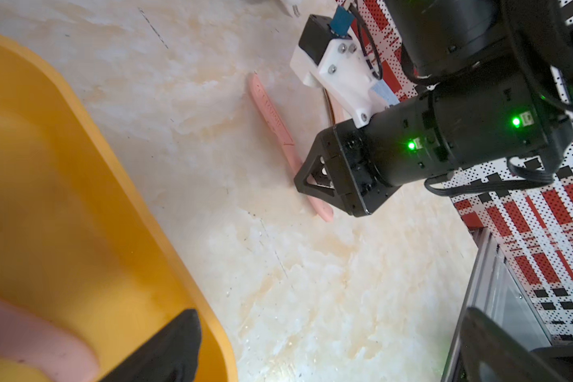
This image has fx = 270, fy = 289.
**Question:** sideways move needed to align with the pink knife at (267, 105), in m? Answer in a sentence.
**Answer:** Relative to the jaws, the side-to-side position of the pink knife at (267, 105) is 0.067 m left.

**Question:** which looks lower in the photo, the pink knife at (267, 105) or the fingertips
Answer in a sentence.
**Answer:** The fingertips are lower in the photo.

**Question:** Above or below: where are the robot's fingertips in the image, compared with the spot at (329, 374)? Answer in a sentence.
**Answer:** In the image, the robot's fingertips are above the spot at (329, 374).

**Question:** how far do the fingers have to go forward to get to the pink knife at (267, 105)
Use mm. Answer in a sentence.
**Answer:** Along where the gripper points, the separation between its tips and the pink knife at (267, 105) is 240 mm.

